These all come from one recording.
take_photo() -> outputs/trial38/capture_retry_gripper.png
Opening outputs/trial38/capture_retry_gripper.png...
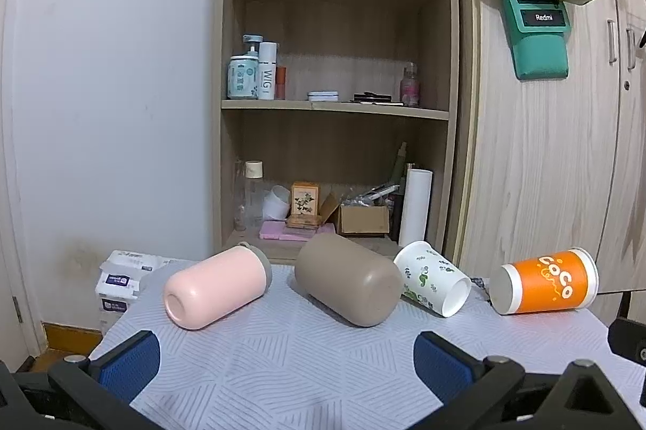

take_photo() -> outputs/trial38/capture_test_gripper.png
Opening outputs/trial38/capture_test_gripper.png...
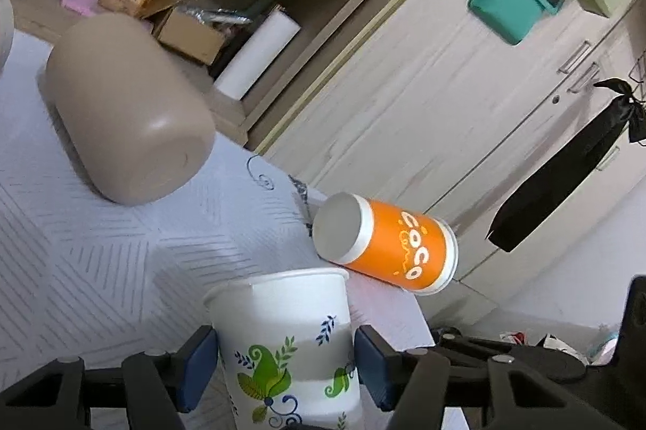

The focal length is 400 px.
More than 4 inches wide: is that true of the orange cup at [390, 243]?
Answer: no
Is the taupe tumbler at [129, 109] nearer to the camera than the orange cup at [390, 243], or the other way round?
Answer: the taupe tumbler
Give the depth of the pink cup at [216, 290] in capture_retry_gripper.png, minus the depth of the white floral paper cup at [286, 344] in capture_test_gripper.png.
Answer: 9.5 inches
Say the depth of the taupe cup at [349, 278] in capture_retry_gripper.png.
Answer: 14.7 inches
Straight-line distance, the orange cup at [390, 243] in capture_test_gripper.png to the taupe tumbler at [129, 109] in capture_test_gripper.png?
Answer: 8.9 inches
